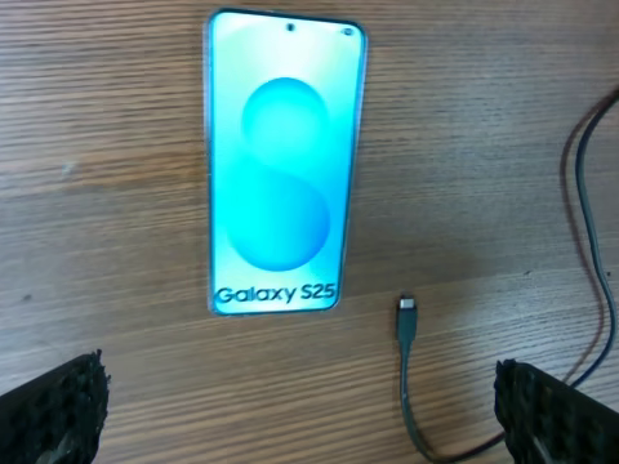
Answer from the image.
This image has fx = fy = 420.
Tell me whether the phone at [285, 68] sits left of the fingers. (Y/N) Y
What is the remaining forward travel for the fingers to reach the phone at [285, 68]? That'd be 12.7cm.
